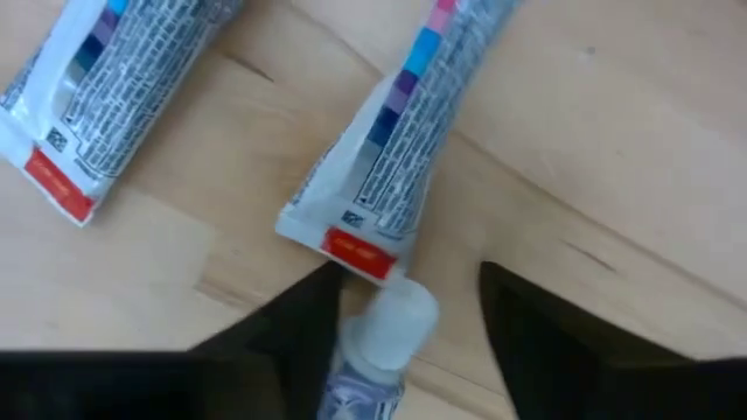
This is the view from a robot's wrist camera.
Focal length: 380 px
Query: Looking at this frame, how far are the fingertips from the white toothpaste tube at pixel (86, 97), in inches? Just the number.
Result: 3.6
